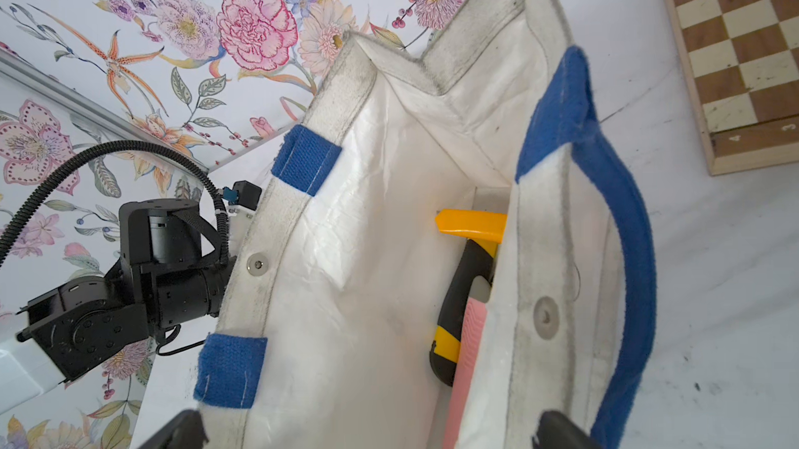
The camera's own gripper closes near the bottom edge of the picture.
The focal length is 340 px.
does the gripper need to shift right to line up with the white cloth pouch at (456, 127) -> yes
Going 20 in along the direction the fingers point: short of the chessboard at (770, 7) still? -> no
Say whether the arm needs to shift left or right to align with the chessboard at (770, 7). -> right
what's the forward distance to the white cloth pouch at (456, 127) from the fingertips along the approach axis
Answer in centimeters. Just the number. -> 16.8
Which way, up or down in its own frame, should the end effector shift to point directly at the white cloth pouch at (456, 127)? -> up
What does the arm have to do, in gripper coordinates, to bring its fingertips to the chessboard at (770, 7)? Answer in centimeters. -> right 30.9, then up 11.7, then forward 25.1
